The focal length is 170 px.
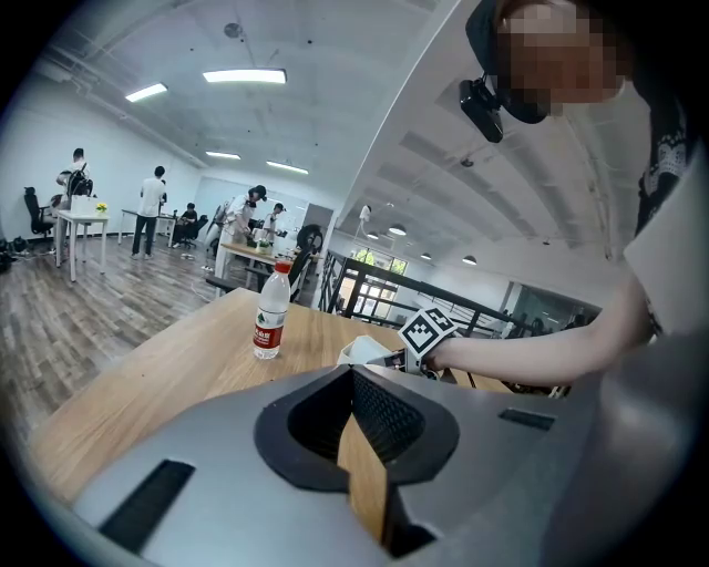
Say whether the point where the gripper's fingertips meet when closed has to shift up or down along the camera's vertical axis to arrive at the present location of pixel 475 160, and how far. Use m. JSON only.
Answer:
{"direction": "up", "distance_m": 2.316}

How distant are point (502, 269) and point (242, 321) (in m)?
6.181

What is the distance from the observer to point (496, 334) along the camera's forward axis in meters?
1.162

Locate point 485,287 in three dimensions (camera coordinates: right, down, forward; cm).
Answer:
(420.6, 13.3, 444.5)

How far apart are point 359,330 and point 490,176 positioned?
3.975m

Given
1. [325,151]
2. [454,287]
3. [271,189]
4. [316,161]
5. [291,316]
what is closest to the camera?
[291,316]

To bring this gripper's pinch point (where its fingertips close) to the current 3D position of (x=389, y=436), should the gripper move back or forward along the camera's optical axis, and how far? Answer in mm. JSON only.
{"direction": "back", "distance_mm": 47}

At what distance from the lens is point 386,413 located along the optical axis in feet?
0.222

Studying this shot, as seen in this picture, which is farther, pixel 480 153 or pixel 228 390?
pixel 480 153

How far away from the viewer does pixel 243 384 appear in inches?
9.81

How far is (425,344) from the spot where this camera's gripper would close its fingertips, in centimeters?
20.1

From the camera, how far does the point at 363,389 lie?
8.6 cm

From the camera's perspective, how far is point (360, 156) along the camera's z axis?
3472mm

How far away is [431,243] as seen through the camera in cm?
554.6

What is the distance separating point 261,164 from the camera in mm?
4155

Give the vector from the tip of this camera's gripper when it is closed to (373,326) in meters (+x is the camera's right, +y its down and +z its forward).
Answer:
(0.098, 0.154, 0.676)

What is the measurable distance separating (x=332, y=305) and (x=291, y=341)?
84.7 cm

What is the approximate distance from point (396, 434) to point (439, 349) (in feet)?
0.815

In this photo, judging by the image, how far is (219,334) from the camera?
343mm

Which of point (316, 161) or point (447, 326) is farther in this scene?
point (316, 161)

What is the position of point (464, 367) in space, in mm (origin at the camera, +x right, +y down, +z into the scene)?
(198, 148, 244)

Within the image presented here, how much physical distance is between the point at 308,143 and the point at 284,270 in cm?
466.6

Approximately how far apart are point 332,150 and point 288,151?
4.413ft

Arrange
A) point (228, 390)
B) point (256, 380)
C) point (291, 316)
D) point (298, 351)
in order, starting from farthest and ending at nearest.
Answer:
point (291, 316), point (298, 351), point (256, 380), point (228, 390)

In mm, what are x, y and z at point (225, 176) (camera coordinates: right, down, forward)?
(-3877, -3279, 3890)

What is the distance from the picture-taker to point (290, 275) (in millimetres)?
858
